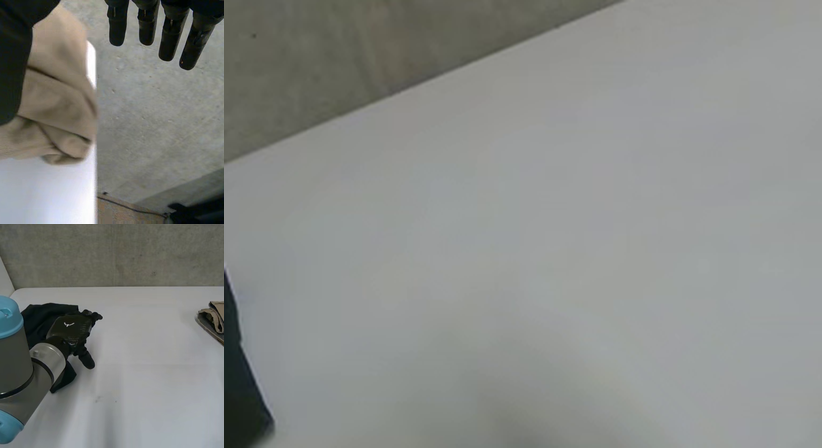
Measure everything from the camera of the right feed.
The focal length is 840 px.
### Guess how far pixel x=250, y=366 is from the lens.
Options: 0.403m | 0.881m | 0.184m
0.403m

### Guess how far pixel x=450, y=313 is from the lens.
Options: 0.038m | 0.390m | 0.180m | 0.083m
0.390m

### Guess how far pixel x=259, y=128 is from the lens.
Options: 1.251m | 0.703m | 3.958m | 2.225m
0.703m

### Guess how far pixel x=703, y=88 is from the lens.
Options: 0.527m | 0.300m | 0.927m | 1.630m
0.527m

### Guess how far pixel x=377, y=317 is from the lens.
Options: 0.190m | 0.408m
0.408m

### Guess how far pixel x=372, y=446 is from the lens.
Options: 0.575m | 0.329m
0.329m

